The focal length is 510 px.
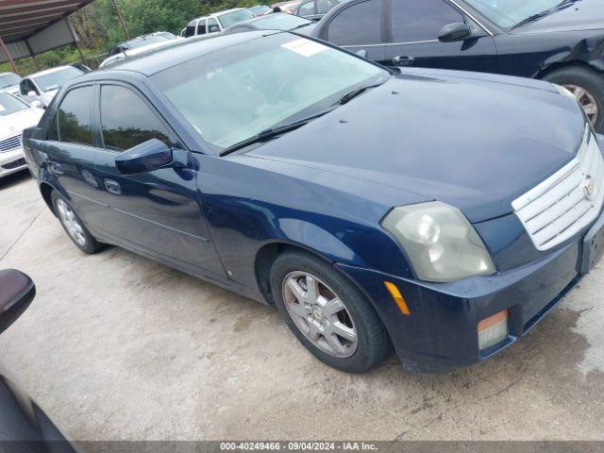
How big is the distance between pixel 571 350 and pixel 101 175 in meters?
2.99

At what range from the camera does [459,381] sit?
2326 millimetres

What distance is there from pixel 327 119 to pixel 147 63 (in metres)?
1.31

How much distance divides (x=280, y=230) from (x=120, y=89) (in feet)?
5.52

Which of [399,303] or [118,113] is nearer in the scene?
[399,303]

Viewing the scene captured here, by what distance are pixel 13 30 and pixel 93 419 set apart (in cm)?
2774

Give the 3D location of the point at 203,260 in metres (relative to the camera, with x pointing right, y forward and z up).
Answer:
(-0.57, 2.98, -0.20)

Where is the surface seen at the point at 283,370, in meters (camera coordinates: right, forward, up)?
(-0.10, 2.66, -0.75)

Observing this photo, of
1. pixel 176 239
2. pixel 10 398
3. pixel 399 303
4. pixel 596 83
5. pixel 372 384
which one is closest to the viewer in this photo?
pixel 10 398

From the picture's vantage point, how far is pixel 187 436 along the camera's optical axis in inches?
95.8

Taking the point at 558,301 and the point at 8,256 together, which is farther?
the point at 8,256

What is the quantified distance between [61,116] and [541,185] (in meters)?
3.61

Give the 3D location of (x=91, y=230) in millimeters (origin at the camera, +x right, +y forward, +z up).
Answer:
(-1779, 4316, -36)

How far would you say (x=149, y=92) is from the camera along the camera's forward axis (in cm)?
292

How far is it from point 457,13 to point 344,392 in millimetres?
3538

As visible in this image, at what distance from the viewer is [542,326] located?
2508mm

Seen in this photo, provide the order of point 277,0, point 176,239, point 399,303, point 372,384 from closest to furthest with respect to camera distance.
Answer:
point 399,303 < point 372,384 < point 176,239 < point 277,0

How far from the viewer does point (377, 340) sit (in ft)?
7.20

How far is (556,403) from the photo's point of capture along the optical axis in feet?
6.90

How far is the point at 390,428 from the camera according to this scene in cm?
217

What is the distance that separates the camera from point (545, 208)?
201 centimetres

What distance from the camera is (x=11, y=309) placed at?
69.2 inches
